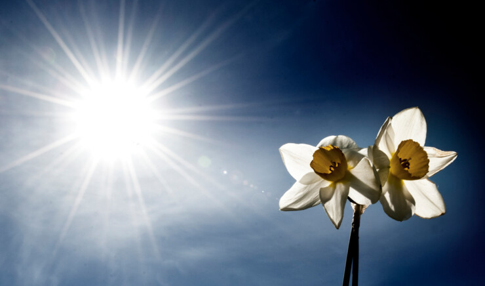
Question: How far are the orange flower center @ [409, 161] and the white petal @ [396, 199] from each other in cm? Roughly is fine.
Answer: The estimated distance from the white petal @ [396, 199] to the orange flower center @ [409, 161] is 3 cm.

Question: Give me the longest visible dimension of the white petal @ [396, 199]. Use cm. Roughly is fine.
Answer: The length of the white petal @ [396, 199] is about 3 cm.

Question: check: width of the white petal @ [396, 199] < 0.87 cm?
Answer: no

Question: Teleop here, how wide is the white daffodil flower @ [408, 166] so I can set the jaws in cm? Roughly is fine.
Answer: To grasp the white daffodil flower @ [408, 166], the gripper must open about 7 cm.

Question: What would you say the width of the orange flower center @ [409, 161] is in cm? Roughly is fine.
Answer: The orange flower center @ [409, 161] has a width of 3 cm.

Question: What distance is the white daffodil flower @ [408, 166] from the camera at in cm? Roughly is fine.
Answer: The camera is separated from the white daffodil flower @ [408, 166] by 24 cm.

